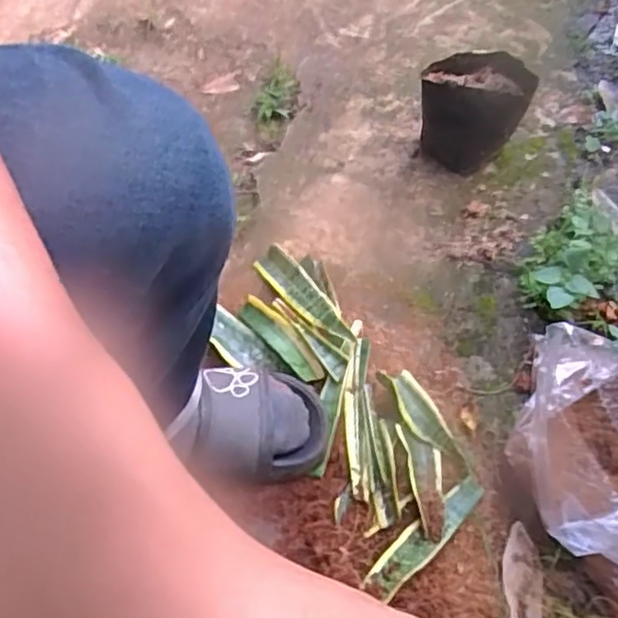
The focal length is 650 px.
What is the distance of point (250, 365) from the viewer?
790mm

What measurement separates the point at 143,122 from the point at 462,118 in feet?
2.093

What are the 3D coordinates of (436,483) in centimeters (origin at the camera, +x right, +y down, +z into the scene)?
(13.7, 18.2, 68.7)

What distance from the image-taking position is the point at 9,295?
0.216 meters

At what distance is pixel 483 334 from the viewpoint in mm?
795

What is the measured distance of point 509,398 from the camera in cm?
75.2

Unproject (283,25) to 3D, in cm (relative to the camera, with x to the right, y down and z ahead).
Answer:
(-4.2, -49.1, 110.7)

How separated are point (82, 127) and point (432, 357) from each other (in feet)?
1.852

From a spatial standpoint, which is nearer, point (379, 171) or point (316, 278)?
point (316, 278)

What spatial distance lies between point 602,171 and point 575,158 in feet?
0.158

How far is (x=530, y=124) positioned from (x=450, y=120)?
7.48 inches

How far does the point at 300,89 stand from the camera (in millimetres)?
1024

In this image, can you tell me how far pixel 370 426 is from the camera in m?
0.729

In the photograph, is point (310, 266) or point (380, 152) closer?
point (310, 266)

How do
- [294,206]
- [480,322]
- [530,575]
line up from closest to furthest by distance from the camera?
[530,575] → [480,322] → [294,206]

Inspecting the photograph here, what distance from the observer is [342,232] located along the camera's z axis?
0.870m

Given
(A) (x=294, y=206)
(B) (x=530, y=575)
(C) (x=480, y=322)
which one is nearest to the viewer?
(B) (x=530, y=575)

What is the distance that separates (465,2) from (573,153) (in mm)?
379

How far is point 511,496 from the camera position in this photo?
69.8 cm

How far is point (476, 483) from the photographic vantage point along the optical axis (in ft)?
2.288

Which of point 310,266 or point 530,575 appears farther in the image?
point 310,266

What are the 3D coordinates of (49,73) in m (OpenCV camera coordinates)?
(-0.112, -0.105, 0.301)

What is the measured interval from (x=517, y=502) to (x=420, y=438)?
0.125m
